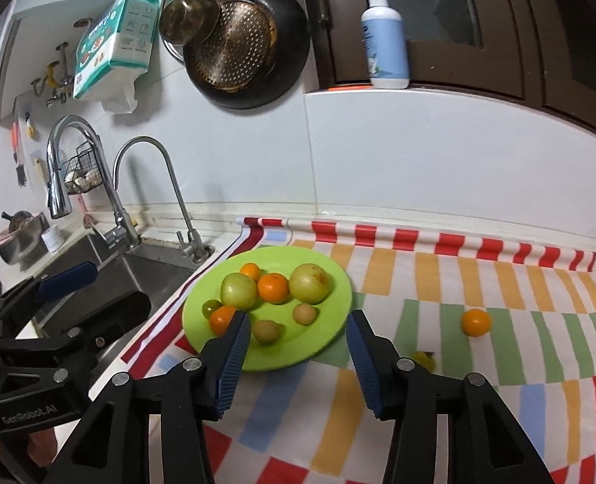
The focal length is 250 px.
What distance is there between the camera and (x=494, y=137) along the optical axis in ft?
0.84

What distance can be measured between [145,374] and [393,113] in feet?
1.56

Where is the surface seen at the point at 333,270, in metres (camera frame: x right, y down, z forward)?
(0.048, 0.039, 0.343)

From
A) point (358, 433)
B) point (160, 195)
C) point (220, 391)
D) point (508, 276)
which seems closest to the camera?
point (220, 391)

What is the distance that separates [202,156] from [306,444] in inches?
19.70

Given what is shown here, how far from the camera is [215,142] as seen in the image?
437 millimetres

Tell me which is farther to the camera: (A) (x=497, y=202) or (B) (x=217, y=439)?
(A) (x=497, y=202)

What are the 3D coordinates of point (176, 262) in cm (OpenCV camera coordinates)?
(-25.3, 4.1, 48.2)

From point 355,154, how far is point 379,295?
21.0cm

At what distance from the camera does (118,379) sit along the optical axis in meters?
0.06

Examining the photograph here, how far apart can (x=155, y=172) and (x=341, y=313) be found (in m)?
0.55

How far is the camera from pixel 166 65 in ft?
1.21

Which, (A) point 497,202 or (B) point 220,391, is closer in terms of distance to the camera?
(B) point 220,391

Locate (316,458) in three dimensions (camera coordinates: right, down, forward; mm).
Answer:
(15, 182, 154)

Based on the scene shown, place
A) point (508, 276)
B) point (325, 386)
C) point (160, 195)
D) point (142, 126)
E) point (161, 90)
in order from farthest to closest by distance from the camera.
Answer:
point (160, 195) > point (142, 126) > point (161, 90) > point (508, 276) > point (325, 386)

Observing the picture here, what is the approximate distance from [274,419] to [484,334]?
24.3 centimetres

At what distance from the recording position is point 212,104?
0.39 m

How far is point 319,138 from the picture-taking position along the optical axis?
0.37 m

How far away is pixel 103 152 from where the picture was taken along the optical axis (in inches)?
17.80

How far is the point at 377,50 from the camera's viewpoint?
26.6 cm

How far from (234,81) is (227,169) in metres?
0.18

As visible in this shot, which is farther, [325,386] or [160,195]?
[160,195]

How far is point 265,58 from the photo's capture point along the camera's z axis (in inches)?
11.07
